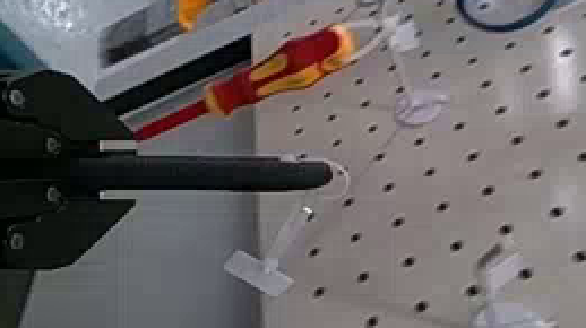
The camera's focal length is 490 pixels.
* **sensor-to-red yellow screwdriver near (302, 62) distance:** 29.8 cm
